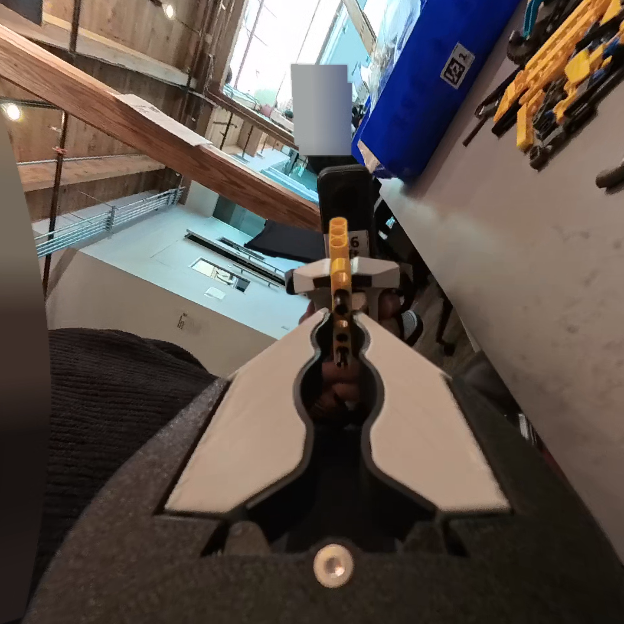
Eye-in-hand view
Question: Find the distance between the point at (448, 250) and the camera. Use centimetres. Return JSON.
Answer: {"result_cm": 30.8}

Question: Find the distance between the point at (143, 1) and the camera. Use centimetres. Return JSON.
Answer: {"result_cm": 444.6}

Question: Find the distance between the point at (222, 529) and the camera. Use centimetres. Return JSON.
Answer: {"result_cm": 6.0}

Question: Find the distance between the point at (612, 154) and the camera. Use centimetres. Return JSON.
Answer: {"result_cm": 17.4}

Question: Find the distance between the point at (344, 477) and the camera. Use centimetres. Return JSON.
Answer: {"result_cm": 25.3}

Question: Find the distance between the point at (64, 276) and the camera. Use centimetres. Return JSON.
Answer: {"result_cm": 419.4}

